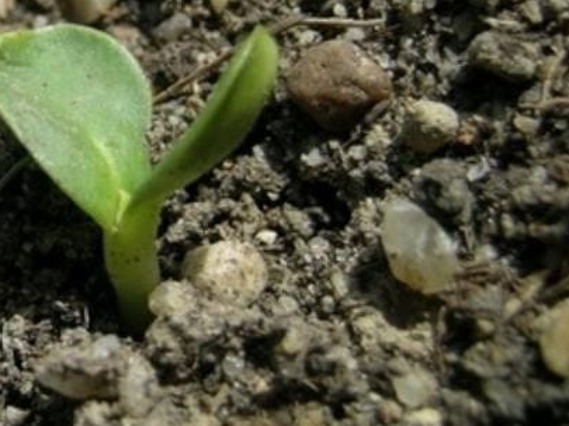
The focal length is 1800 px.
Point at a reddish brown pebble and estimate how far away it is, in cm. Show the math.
Position in the image: (337, 85)
Endpoints: (285, 80), (392, 89)
Apparent span = √((392 − 285)² + (89 − 80)²) = 107 px
Actual span ≈ 1.0 cm
Distance = focal length × actual span / apparent span = 1800 × 1.0 / 107 = 16.8 cm
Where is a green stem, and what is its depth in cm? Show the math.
Position in the image: (134, 260)
Endpoints: (132, 332), (136, 200)
Apparent span = √((136 − 132)² + (332 − 200)²) = 132 px
Actual span ≈ 1.2 cm
Distance = focal length × actual span / apparent span = 1800 × 1.2 / 132 = 16.4 cm
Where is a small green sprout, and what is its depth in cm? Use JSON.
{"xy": [110, 134], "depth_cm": 17.0}
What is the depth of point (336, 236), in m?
0.171
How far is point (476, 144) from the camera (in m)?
0.168
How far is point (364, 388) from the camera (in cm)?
15.9
